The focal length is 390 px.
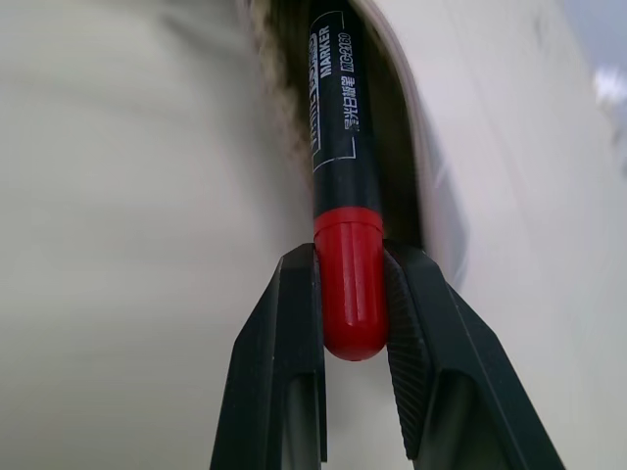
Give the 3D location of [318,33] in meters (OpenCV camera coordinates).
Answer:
(0.003, -0.061, 0.116)

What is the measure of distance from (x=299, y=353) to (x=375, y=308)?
0.086ft

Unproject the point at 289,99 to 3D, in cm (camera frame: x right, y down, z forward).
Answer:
(-0.7, -4.7, 13.5)

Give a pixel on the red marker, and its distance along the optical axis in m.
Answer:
[338,147], 0.103 m

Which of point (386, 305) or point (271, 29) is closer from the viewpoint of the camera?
point (386, 305)

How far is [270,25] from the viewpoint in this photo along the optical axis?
0.424 ft

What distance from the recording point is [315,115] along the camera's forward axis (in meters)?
0.111

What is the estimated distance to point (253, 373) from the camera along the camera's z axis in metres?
0.060

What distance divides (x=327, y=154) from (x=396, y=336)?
0.168ft

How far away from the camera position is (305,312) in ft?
0.222

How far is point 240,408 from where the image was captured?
0.057 m

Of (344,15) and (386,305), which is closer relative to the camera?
(386,305)

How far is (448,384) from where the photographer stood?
0.196 ft

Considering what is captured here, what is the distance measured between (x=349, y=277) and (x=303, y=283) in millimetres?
14

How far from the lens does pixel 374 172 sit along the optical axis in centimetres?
10.3

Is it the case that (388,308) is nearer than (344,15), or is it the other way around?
(388,308)

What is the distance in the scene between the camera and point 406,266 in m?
0.080
